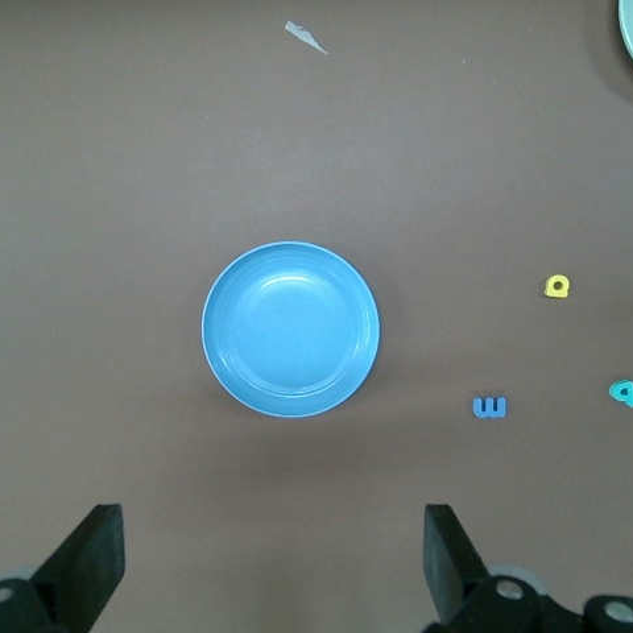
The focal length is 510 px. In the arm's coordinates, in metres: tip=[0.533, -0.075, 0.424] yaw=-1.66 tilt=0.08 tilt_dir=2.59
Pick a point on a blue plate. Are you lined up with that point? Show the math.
Blue plate: at (290, 326)
Going straight down, the gripper lands at: (310, 318)
Offset right in the image ≈ -0.023 m
Offset up in the image ≈ -0.009 m
Image right, in the arm's axes = (cos(yaw), sin(yaw)) = (cos(-1.66), sin(-1.66)) = (-0.089, -0.996)
Image up, in the arm's axes = (-sin(yaw), cos(yaw)) = (0.996, -0.089)
Move = offset right * image right + offset up * image up = -0.023 * (-0.089, -0.996) + (-0.009) * (0.996, -0.089) = (-0.007, 0.024) m
Goal = tip + move = (0.533, -0.075) + (-0.007, 0.024) = (0.526, -0.051) m
Length of the move = sqrt((-0.007)^2 + 0.024^2) = 0.025 m
Lined up (within 0.02 m)? 0.025 >= 0.02, so no
